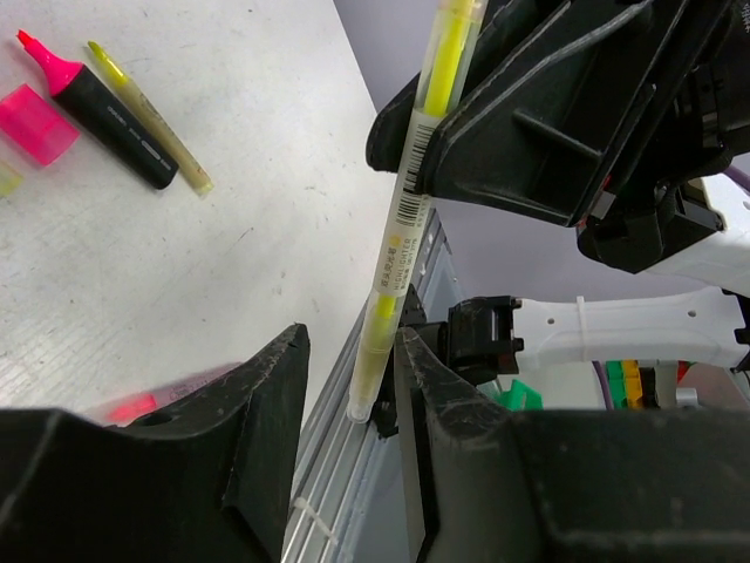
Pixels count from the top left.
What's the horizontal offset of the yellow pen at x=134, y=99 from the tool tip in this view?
13.5 centimetres to the left.

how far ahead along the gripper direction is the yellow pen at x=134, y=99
17.7 centimetres.

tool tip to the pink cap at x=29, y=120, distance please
19.3 centimetres.

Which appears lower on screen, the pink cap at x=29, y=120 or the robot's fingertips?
The robot's fingertips.

